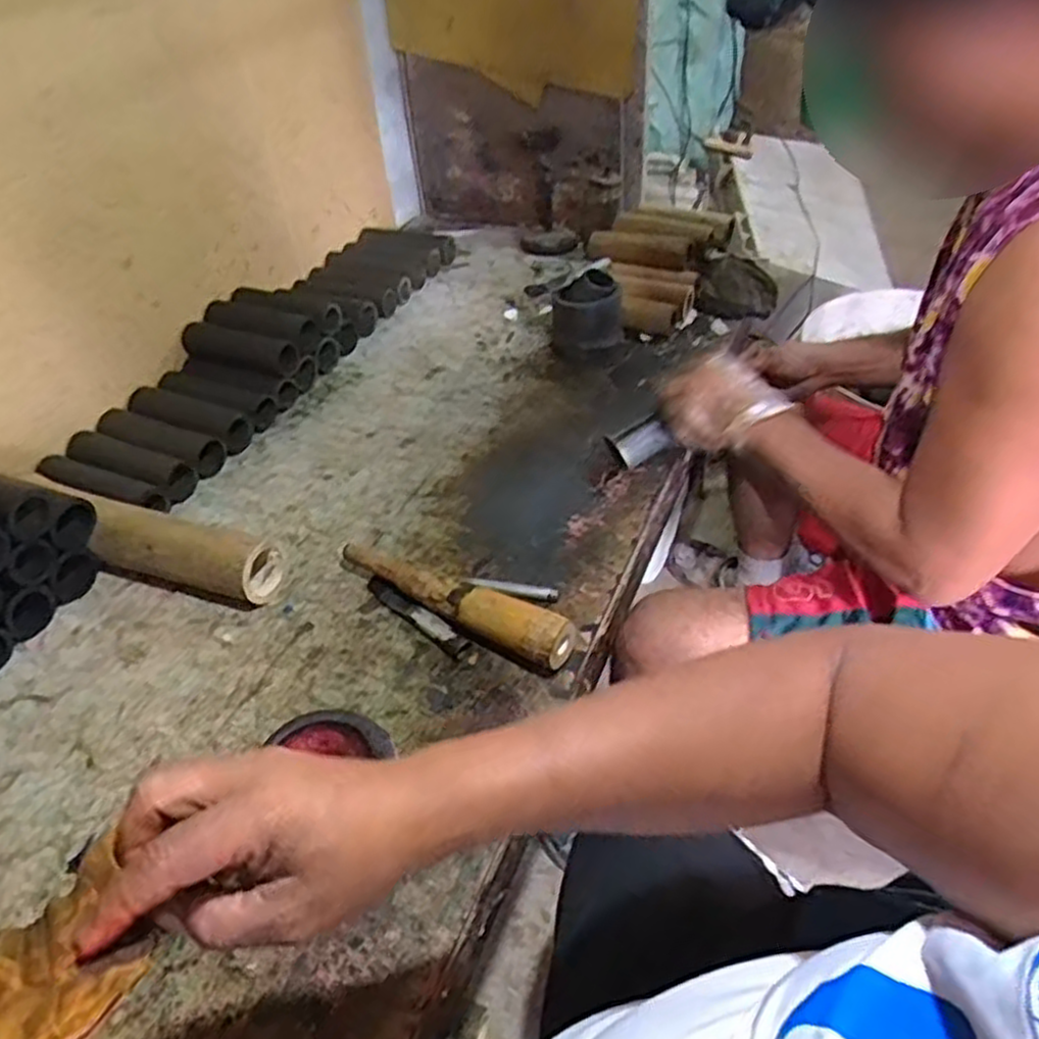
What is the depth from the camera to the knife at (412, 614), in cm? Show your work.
Edges: (369, 580), (466, 653)
True size across the line of sight ≈ 12.6 cm
Apparent size = √((466 − 369)² + (653 − 580)²) = 121 px
Focal length ≈ 770 px
Distance = focal length × true size / apparent size = 770 × 12.6 / 121 = 80.2 cm
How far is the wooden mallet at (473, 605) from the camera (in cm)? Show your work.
Edges: (345, 546), (570, 658)
True size across the line of sight ≈ 26.2 cm
Apparent size = √((570 − 345)² + (658 − 546)²) = 251 px
Distance = focal length × true size / apparent size = 770 × 26.2 / 251 = 80.4 cm
